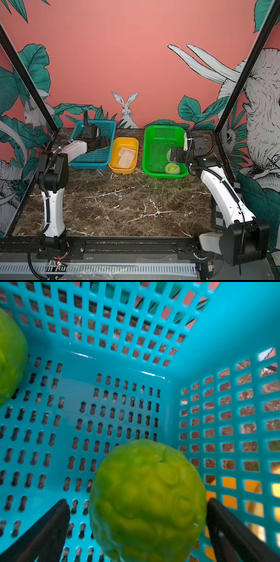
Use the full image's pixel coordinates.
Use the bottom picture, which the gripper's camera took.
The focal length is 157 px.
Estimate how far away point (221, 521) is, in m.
0.079
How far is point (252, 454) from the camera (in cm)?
8.9
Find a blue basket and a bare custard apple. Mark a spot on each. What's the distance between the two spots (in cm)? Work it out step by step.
Blue basket: pixel (231, 342), depth ≈ 11.4 cm
Bare custard apple: pixel (146, 476), depth ≈ 8.0 cm
Gap across the image ≈ 10.1 cm
Depth gap = 11.4 - 8.0 = 3.4 cm
Distance = √(gap across the image² + depth gap²) = √(10.1² + 3.4²) = 10.7 cm
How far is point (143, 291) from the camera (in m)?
0.104
